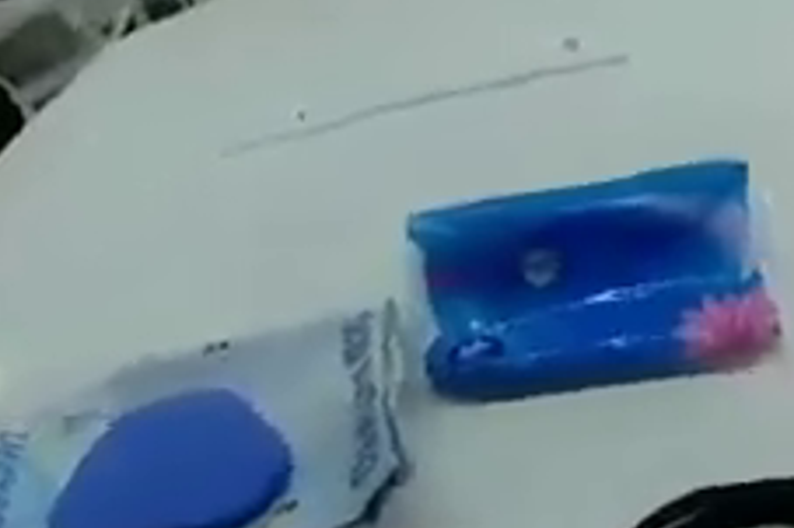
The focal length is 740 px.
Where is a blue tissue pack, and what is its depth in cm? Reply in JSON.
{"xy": [599, 274], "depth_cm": 25.9}
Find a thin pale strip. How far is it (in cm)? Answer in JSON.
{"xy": [421, 99], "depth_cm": 46.9}
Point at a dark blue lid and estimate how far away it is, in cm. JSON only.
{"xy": [169, 494], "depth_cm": 26.7}
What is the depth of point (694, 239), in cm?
24.9
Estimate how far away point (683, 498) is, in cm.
20.3
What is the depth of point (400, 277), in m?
0.335
